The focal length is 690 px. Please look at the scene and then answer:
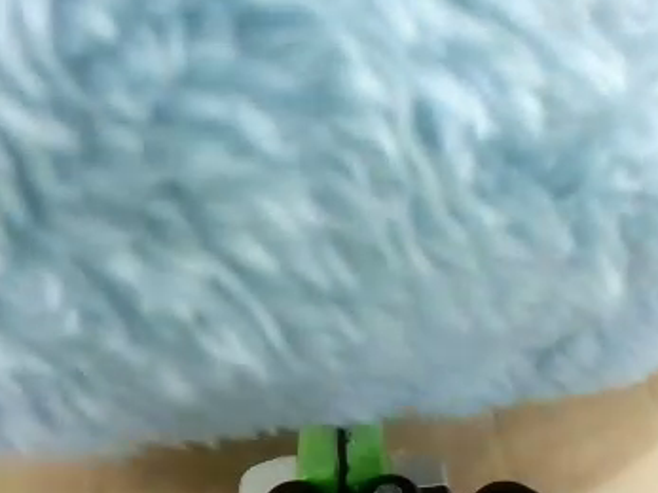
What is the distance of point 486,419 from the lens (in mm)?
174

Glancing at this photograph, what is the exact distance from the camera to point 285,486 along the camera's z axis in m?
0.109

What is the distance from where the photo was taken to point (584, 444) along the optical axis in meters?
0.170

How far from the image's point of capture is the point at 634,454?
0.168 meters

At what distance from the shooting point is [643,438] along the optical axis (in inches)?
6.75

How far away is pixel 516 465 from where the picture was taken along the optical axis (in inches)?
6.45
